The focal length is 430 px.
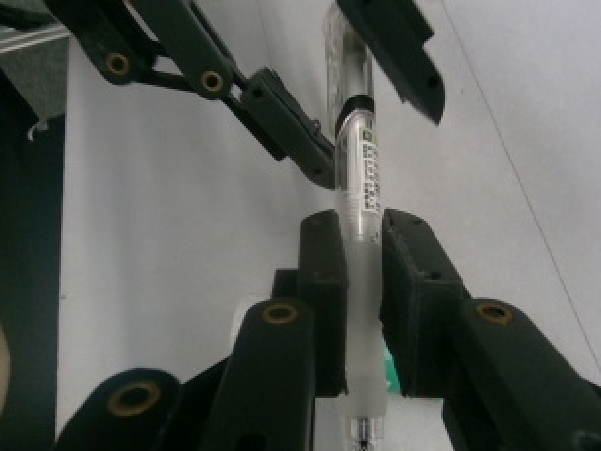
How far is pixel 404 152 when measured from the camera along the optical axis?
0.187 meters

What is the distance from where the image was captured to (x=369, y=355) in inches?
3.54

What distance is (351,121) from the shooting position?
96 millimetres

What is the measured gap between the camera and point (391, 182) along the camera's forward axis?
0.183 meters

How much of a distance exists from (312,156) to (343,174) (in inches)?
1.19

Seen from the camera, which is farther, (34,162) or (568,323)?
(34,162)

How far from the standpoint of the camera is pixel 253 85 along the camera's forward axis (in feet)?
0.377

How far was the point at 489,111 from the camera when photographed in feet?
0.613

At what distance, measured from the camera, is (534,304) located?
156mm

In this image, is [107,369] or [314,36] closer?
[107,369]

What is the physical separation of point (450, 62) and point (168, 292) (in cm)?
16.5

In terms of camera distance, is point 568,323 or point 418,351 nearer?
point 418,351

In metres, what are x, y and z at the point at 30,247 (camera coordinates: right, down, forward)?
(-0.188, 0.015, 0.306)

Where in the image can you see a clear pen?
[357, 154]

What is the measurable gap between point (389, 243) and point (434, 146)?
0.112 metres

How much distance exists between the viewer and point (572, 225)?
16.4 centimetres

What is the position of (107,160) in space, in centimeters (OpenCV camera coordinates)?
(-9.2, -3.1, 20.9)

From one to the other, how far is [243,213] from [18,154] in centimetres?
26.0
